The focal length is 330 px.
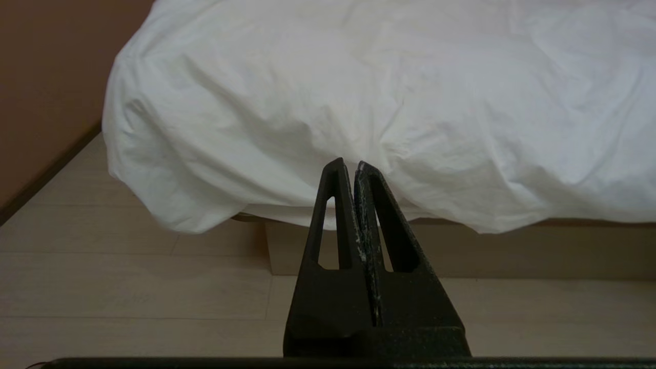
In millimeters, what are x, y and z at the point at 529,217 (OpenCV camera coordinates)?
(337, 54, 556)

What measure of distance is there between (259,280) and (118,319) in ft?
1.166

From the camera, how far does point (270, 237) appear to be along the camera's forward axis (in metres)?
0.818

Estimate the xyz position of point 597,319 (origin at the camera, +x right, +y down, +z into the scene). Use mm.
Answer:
(694, 348, 849)

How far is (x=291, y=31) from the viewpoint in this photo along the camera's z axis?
546mm

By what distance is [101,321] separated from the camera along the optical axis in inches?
32.24

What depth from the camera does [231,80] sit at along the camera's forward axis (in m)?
0.491

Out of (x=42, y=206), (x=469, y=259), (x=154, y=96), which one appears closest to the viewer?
(x=154, y=96)

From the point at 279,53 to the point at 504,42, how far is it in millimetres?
377

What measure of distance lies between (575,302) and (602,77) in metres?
0.645

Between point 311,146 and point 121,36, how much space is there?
1.679 meters

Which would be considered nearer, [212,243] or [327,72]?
[327,72]

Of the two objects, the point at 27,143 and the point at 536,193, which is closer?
the point at 536,193

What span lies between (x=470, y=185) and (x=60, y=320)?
1.001 meters

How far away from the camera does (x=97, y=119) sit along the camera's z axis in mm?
1480

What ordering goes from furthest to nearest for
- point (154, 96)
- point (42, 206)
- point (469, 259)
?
point (42, 206), point (469, 259), point (154, 96)

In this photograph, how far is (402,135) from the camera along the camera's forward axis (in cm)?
48.9

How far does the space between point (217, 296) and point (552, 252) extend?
2.899ft

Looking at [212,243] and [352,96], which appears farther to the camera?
[212,243]

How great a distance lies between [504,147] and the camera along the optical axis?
19.01 inches

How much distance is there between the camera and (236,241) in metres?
0.997

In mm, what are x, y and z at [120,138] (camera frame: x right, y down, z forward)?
(-313, -70, 493)

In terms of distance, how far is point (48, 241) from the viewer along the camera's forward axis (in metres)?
1.000
